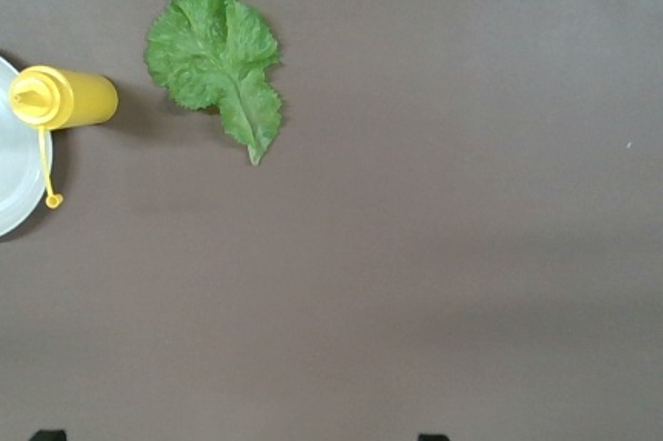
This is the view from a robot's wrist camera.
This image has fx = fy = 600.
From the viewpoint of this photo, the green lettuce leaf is fifty-six centimetres away.
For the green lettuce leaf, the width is fourteen centimetres.
